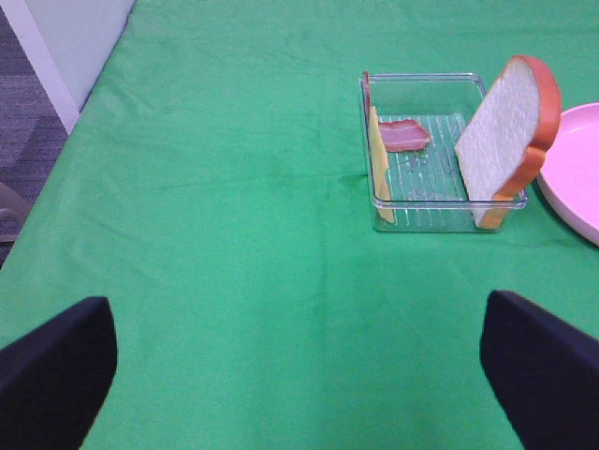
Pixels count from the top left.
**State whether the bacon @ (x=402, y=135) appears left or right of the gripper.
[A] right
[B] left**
[A]

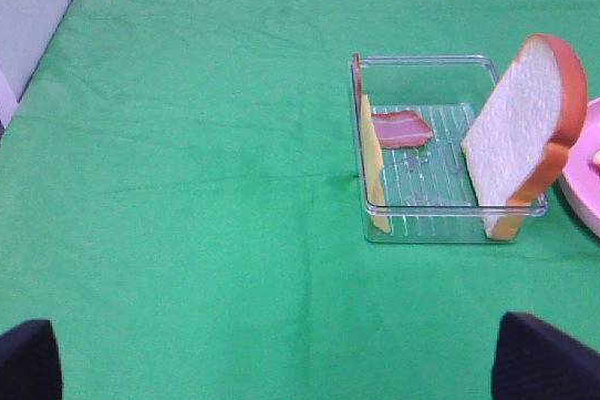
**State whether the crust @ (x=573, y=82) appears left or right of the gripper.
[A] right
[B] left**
[A]

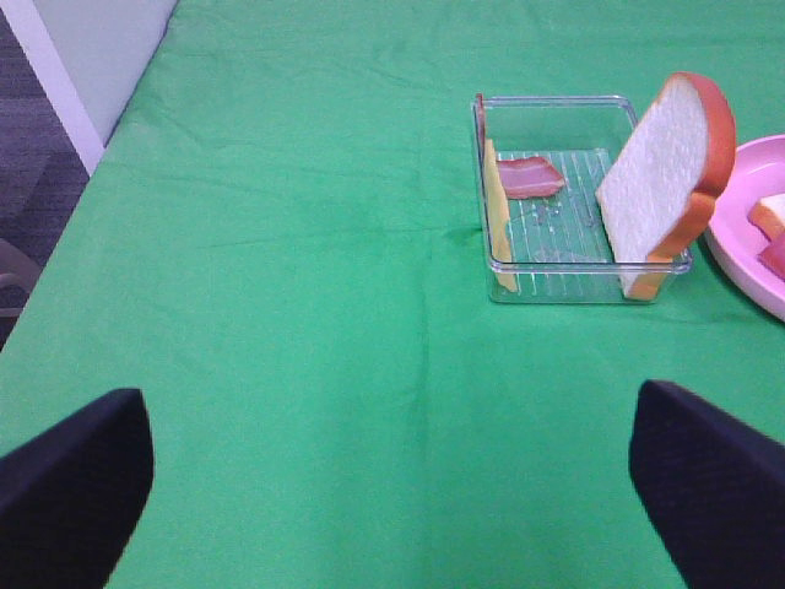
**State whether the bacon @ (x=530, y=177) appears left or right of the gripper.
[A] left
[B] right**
[B]

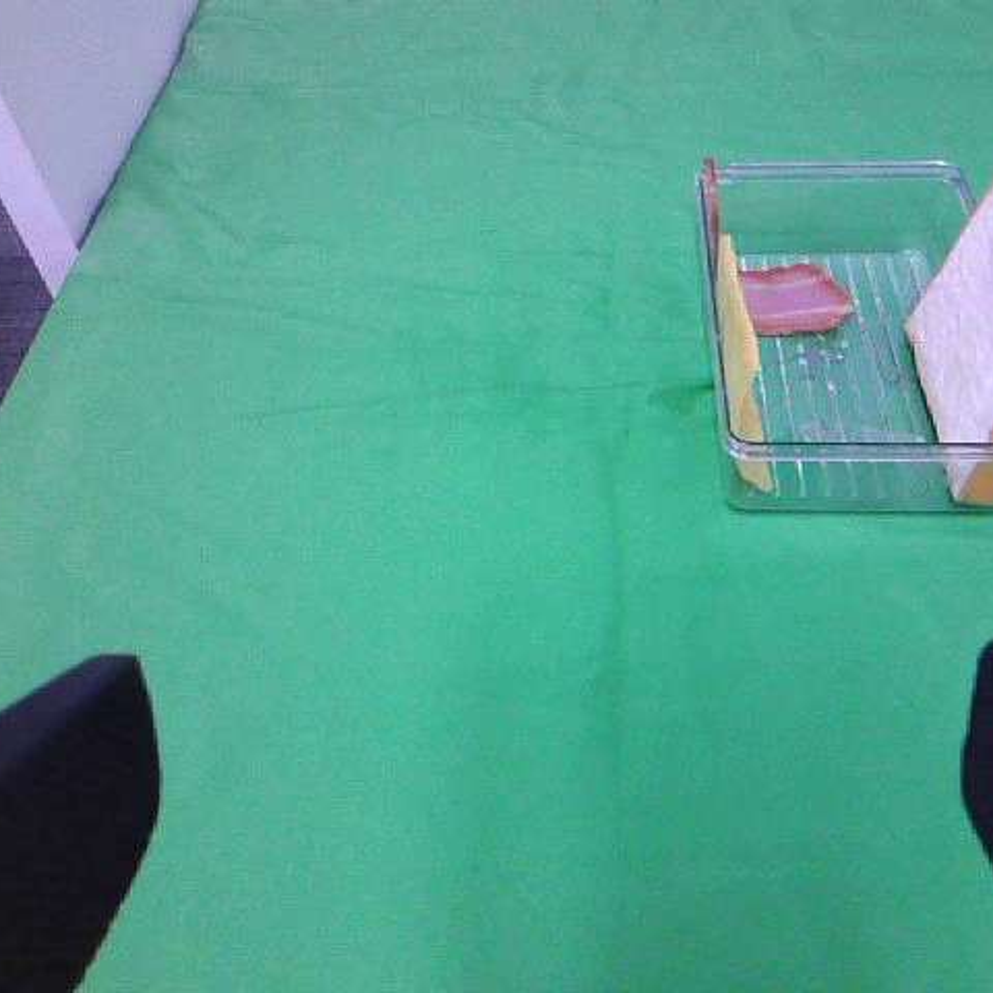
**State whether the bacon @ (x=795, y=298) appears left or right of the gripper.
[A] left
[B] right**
[B]

